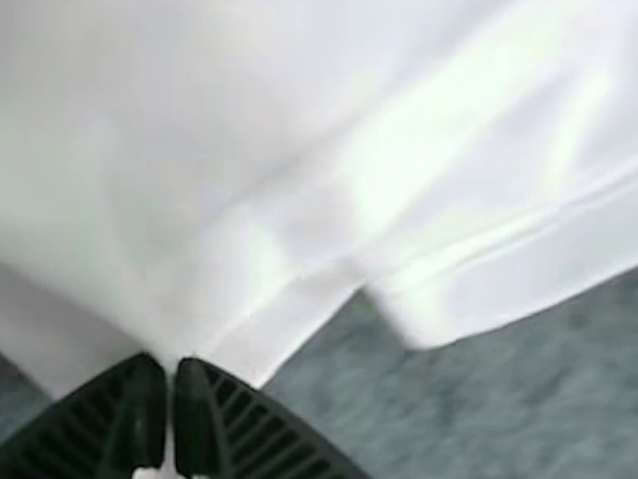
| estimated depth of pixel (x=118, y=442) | 103 mm |
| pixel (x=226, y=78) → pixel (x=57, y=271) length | 48 mm |
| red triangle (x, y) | not in frame |
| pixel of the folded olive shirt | can't see any folded olive shirt |
